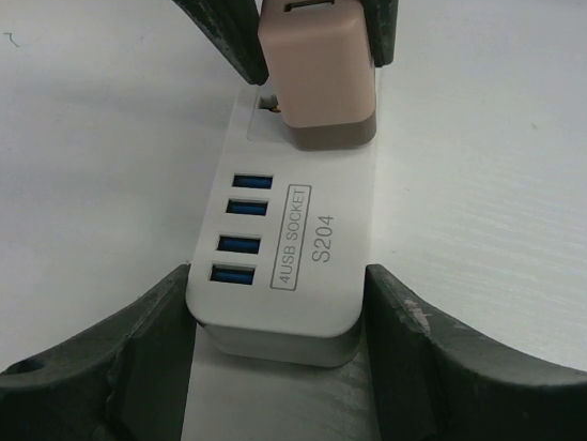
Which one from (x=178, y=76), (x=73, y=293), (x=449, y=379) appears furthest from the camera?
(x=178, y=76)

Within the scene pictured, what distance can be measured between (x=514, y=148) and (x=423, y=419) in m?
0.128

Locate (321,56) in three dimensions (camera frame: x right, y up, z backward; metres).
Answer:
(0.007, 0.040, -0.113)

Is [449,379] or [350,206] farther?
[350,206]

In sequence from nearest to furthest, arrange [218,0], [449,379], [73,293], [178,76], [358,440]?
[449,379], [218,0], [358,440], [73,293], [178,76]

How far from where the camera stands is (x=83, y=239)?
0.567ft

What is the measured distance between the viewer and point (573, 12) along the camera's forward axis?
0.694 feet

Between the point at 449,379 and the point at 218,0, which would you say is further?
the point at 218,0

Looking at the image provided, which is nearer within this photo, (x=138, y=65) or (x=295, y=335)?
(x=295, y=335)

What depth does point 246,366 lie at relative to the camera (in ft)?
0.477

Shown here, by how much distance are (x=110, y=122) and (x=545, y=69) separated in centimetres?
18.9

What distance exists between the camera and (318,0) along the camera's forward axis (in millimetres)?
110

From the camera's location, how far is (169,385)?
0.105 m

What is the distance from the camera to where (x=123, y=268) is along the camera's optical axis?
16.5cm

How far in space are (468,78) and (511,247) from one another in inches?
3.14

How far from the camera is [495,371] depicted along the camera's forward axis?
6.6 cm

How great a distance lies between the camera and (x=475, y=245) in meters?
0.159

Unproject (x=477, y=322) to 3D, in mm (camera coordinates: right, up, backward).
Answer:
(58, -32, -146)

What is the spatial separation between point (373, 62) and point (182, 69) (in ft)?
0.391

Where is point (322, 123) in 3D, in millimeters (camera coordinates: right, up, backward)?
(8, 28, -132)

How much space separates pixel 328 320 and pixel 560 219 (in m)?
0.098

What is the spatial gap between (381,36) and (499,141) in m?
0.088

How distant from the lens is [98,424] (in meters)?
0.066
